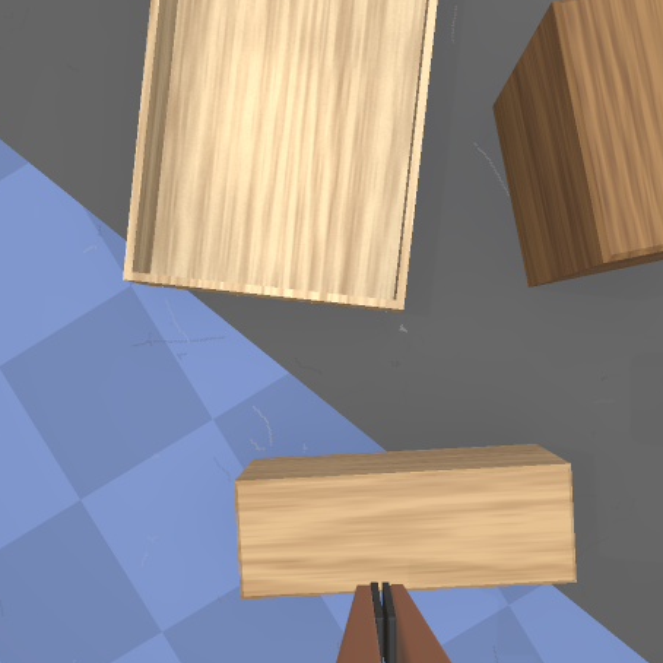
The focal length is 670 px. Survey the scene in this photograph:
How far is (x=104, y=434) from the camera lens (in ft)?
0.76

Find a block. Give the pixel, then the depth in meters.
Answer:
[635, 124], 0.155 meters

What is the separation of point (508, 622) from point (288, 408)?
10.6 centimetres

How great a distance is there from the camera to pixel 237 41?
23.0cm

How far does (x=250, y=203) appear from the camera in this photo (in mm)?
228

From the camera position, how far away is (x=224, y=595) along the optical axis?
230mm

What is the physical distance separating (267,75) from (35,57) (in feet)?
0.26

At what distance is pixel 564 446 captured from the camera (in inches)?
8.89

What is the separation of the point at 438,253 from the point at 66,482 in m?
0.15

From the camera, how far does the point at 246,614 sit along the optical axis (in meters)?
0.23

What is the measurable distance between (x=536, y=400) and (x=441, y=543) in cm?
6.6

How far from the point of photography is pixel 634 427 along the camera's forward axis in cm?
22.5

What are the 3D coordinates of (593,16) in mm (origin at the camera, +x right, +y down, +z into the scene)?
(60, -72, 156)

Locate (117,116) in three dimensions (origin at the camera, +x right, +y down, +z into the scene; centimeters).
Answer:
(-7.2, -7.3, 23.4)

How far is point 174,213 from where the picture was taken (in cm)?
22.9

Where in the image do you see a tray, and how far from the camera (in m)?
(284, 123), 0.228 m
